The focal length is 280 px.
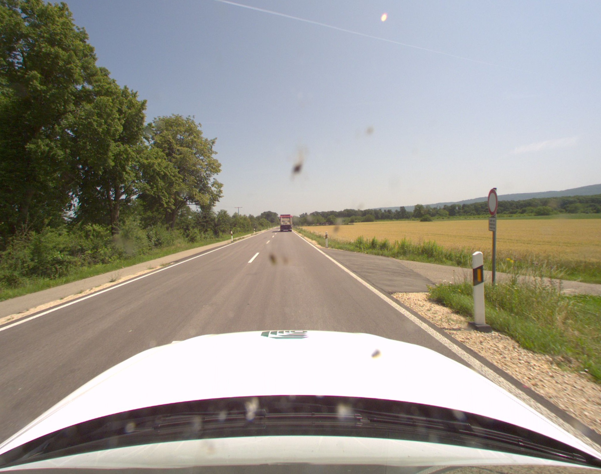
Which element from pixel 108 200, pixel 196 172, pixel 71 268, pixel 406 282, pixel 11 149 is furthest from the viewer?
pixel 196 172

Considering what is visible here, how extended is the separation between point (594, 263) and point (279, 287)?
13.2 meters

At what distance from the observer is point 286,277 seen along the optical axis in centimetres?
811

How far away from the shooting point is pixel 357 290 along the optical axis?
21.8 ft

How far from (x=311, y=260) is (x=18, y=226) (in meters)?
15.3

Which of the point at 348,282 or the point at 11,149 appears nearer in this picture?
the point at 348,282

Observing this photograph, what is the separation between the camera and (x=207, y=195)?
34625mm

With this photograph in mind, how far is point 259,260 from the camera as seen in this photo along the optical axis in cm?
1188

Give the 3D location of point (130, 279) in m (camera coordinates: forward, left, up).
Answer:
(8.73, 5.41, -1.35)

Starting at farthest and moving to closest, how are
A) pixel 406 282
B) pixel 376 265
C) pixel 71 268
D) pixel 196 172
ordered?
1. pixel 196 172
2. pixel 71 268
3. pixel 376 265
4. pixel 406 282

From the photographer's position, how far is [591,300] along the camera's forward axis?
7.63 m

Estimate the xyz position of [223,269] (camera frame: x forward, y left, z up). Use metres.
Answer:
(9.95, 2.74, -1.12)

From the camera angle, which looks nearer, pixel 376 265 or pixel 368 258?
pixel 376 265

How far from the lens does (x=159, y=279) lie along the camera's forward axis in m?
8.66

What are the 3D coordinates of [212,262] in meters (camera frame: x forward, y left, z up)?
(12.35, 3.93, -1.10)

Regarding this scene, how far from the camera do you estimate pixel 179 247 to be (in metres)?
23.8

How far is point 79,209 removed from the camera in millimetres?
22105

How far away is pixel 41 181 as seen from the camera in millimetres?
13952

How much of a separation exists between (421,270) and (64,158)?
55.8 ft

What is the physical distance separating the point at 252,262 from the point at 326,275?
13.8 feet

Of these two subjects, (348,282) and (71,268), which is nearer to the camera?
(348,282)

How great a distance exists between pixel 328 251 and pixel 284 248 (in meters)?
3.48

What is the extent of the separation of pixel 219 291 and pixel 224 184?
110ft
